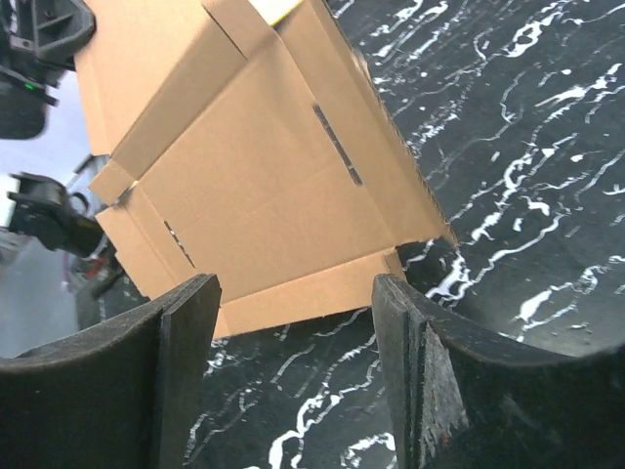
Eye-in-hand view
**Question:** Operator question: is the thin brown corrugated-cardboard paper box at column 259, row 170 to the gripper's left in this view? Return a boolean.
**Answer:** true

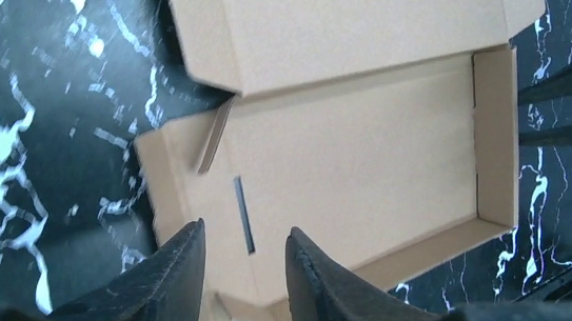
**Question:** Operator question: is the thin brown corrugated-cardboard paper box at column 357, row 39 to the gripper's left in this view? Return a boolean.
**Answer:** false

